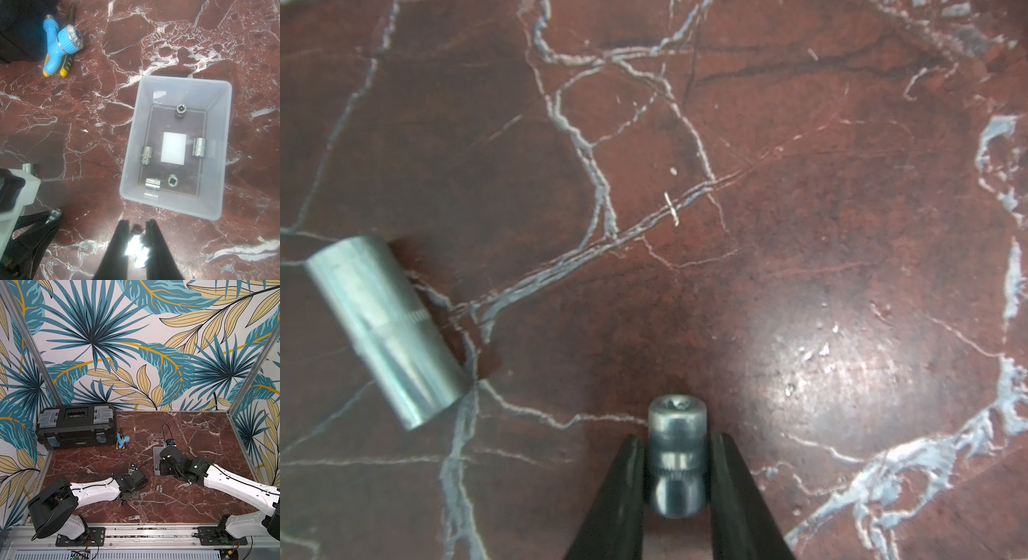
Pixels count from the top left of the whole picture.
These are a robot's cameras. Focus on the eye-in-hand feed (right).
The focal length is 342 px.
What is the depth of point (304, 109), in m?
0.10
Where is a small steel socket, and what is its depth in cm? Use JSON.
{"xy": [675, 458], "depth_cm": 8.6}
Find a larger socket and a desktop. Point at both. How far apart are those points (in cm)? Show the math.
Larger socket: at (386, 331), depth ≈ 8.7 cm
Desktop: at (770, 162), depth ≈ 9.9 cm
Gap in the image plane ≈ 11.0 cm
Depth gap = 9.9 − 8.7 = 1.2 cm
Straight-line distance = √(gap in the image plane² + depth gap²) = √(11.0² + 1.2²) = 11.1 cm
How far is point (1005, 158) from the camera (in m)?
0.10
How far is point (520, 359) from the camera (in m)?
0.10
